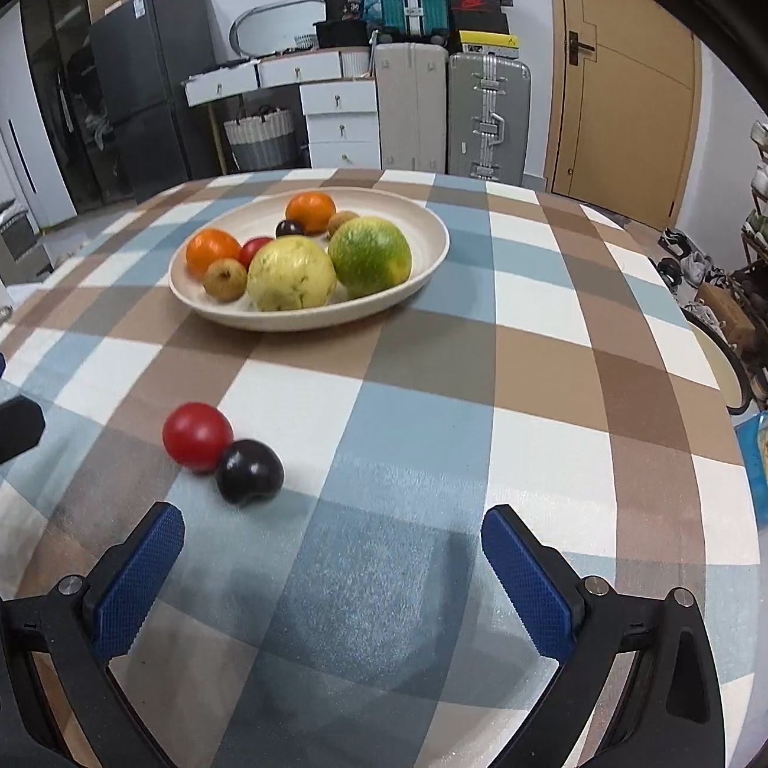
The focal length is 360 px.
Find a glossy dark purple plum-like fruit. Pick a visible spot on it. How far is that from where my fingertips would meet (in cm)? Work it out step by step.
Where the fingertips would meet: pixel (336, 509), depth ~ 12.9 cm
Glossy dark purple plum-like fruit: pixel (249, 471), depth ~ 14.2 cm
Ahead = object depth - fingertip depth = 14.2 - 12.9 = 1.3 cm
Right of the fingertips ~ -3.5 cm
Down from the fingertips ~ -1.1 cm
Total distance = sqrt(ahead**2 + right**2 + down**2) = sqrt(1.3**2 + (-3.5)**2 + (-1.1)**2) = 3.9 cm
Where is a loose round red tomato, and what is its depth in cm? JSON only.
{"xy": [198, 435], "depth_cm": 15.3}
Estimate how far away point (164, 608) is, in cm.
12.9
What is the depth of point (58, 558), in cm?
14.2
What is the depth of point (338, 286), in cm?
23.8
